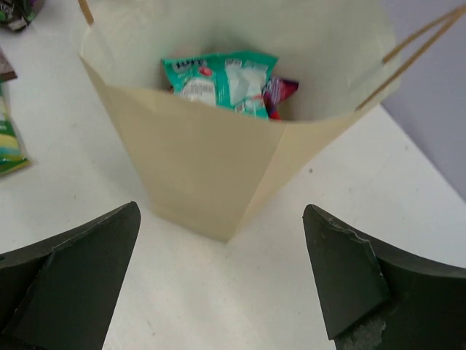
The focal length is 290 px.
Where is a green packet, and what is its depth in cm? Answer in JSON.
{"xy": [227, 80], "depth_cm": 31.9}
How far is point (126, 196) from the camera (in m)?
0.40
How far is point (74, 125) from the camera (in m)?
0.43
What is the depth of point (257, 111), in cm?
29.9
